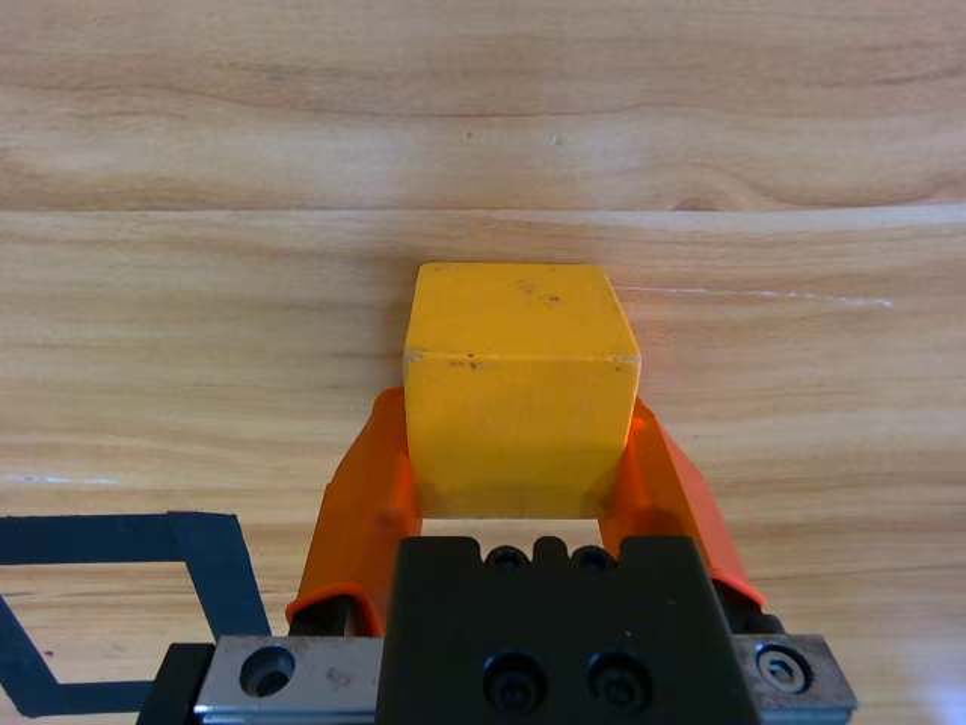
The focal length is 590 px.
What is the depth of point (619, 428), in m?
0.112
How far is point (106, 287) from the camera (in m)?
0.131
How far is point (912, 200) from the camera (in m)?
0.124
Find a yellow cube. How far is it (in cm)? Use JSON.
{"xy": [521, 358], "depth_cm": 10.3}
